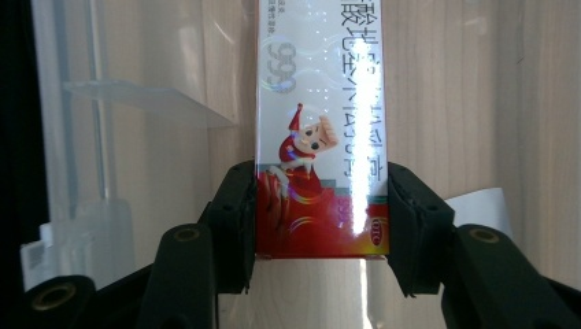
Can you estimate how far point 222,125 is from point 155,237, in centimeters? 7.5 cm
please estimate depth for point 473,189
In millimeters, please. 165 mm
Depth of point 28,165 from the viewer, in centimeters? 19.7 cm
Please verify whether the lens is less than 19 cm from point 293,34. yes
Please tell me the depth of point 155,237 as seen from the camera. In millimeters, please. 169 mm
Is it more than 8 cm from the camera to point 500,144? yes
